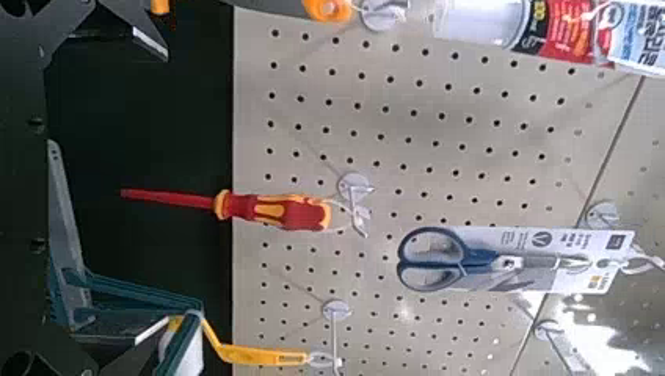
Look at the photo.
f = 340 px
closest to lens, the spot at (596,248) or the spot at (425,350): The spot at (596,248).
